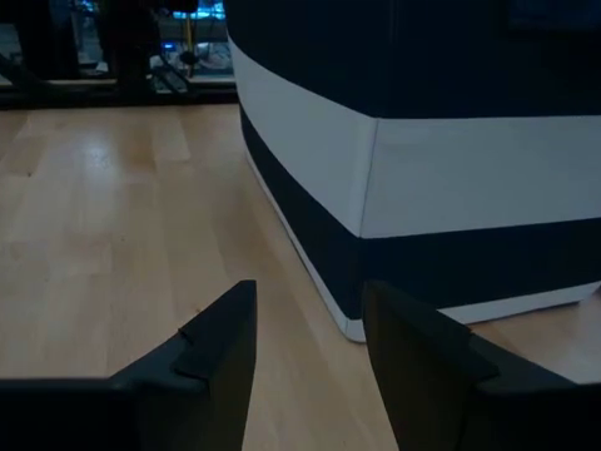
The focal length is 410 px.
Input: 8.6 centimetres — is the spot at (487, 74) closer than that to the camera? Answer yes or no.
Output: no
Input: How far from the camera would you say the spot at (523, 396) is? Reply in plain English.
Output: The spot at (523, 396) has a depth from the camera of 4.9 centimetres.
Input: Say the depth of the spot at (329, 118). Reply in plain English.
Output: Seen from the camera, the spot at (329, 118) lies at a depth of 21.2 centimetres.
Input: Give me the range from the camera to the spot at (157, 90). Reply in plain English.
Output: The depth of the spot at (157, 90) is 66.7 centimetres.
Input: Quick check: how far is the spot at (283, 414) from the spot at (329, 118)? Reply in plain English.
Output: The distance from the spot at (283, 414) to the spot at (329, 118) is 16.5 centimetres.
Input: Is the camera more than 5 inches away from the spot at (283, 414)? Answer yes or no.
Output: yes
